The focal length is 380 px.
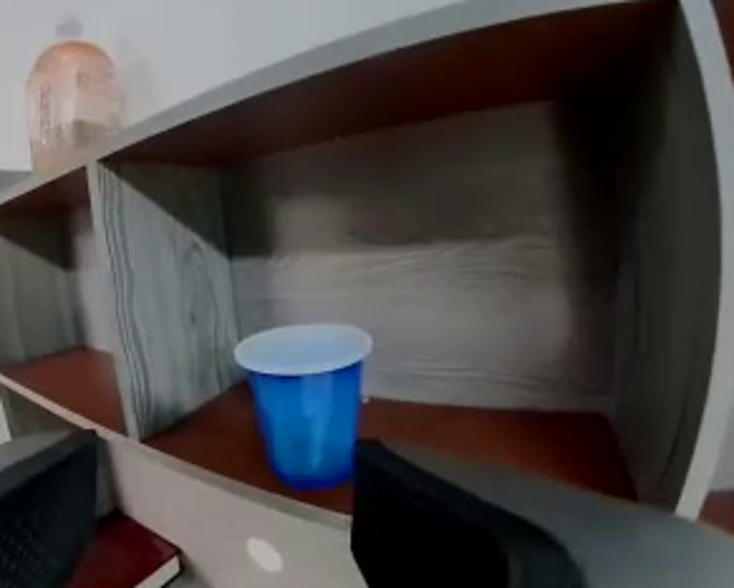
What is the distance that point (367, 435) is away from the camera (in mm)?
255

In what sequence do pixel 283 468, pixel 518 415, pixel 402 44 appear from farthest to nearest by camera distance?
pixel 518 415 → pixel 283 468 → pixel 402 44

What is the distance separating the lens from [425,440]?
0.811 feet

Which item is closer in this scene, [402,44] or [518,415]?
[402,44]

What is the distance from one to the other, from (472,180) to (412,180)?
0.04 m

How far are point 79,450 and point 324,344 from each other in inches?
6.16

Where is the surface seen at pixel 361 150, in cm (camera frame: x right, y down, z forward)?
(0.0, -10.6, 27.7)

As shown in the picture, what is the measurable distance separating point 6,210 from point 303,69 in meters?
0.40

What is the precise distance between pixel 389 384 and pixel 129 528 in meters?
0.49

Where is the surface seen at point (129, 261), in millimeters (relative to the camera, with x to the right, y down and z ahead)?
(-159, -21, 223)

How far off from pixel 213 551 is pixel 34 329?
1.266ft

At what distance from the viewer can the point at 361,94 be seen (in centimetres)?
18.3

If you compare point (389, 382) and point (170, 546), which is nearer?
point (389, 382)

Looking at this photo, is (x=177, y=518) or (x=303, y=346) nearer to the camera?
(x=303, y=346)

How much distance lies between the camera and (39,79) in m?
0.25

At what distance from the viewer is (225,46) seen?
284 millimetres

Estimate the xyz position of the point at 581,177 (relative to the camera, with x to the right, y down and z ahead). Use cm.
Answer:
(13.9, -6.9, 23.8)

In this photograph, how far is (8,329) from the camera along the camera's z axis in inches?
13.28

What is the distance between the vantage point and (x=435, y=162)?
263mm

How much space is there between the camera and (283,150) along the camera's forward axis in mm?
292

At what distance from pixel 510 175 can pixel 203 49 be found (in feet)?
0.94

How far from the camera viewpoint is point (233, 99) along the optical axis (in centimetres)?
15.6

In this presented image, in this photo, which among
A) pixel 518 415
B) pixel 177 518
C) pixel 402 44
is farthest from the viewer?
pixel 177 518
